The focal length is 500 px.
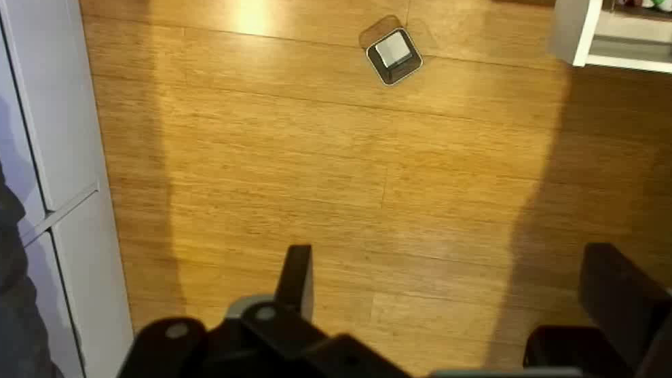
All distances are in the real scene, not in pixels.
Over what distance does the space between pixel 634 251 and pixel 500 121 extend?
534mm

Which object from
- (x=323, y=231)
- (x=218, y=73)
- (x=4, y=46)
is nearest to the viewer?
(x=4, y=46)

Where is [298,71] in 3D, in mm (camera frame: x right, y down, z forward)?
(-89, -280, 1204)

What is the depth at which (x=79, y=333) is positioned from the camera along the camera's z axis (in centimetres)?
133.5

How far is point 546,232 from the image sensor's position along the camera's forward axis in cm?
131.3

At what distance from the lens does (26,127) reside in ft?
3.515

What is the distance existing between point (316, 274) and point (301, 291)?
1.332m

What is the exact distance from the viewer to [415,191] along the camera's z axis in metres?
1.301

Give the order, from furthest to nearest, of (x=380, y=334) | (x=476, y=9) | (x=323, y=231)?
(x=380, y=334) > (x=323, y=231) > (x=476, y=9)

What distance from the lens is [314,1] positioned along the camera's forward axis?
1.136m

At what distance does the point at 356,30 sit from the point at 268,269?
709 millimetres

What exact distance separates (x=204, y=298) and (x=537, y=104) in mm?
1085

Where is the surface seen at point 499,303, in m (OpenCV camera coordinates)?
(0.475, 0.333, 1.421)

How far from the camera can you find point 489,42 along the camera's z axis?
44.61 inches

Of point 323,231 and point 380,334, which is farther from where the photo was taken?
point 380,334

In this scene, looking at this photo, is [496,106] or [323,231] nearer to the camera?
[496,106]

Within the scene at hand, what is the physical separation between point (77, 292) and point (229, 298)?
1.326 ft

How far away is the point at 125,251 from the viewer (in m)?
1.470

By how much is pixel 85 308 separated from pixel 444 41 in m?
1.153

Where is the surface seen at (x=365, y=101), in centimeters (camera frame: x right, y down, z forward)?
(7.2, -21.2, 121.7)

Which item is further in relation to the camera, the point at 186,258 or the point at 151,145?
the point at 186,258

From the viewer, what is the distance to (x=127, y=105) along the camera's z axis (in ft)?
4.216

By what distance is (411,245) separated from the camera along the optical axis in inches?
53.84
